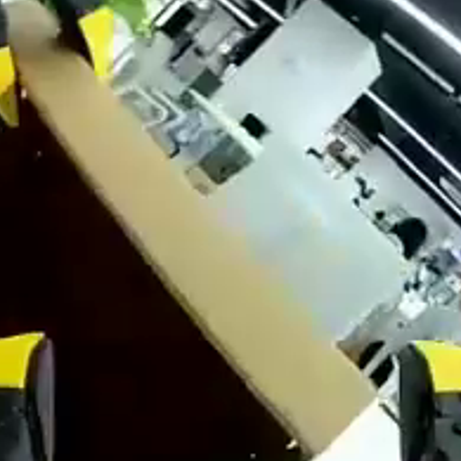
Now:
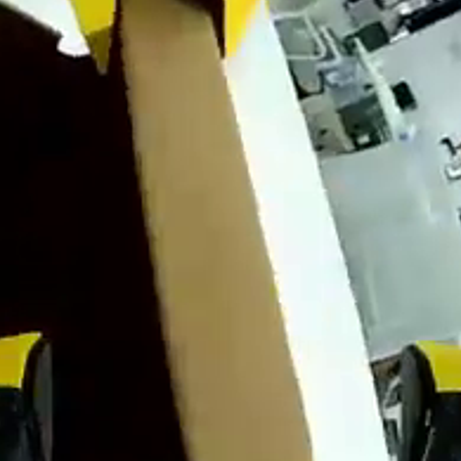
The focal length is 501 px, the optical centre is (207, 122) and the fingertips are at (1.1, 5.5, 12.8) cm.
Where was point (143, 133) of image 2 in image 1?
[81, 154]
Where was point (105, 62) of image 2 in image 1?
[15, 116]
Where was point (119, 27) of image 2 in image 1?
[20, 80]
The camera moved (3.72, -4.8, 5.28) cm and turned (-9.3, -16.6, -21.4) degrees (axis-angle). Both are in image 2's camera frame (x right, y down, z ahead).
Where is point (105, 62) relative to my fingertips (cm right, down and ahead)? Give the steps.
In image 1: (15, 116)
Lens distortion: too large to triangulate
Depth by eye ≈ 21.5 cm
Right of the camera = (x - centre x) × depth / focal length = (105 - 207) × 21.5 / 501 = -4.4 cm
Down from the camera = (y - centre y) × depth / focal length = (62 - 122) × 21.5 / 501 = -2.6 cm
From the fingertips = (right, down, depth) - fingertips = (-4.4, -2.6, 21.5) - (1.1, 5.5, 12.8) = (-5.5, -8.1, 8.7) cm
Is that point where the fingertips would close? no
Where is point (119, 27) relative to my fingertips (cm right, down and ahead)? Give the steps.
In image 1: (20, 80)
Lens distortion: large, but it mostly cancels out here
Without the rotation = (20, 80) rotated by (9.3, 16.6, 21.4) degrees = (209, -36)
Parallax in x = 209 - 119 = 90 px
Pixels from centre = 209 - 207 = 2 px
Depth = (focal length × move right - pixels from centre × move ahead) / parallax = (501 × 3.72 - 2 × 5.28) / 90 = (1863.72 - 10.56) / 90 = 1853.16 / 90 = 20.6 cm
Right of the camera = (x - centre x) × depth / focal length = (119 - 207) × 20.6 / 501 = -3.6 cm
Down from the camera = (y - centre y) × depth / focal length = (27 - 122) × 20.6 / 501 = -3.9 cm
From the fingertips = (right, down, depth) - fingertips = (-3.6, -3.9, 20.6) - (1.1, 5.5, 12.8) = (-4.7, -9.4, 7.8) cm
Is that point where the fingertips would close? no
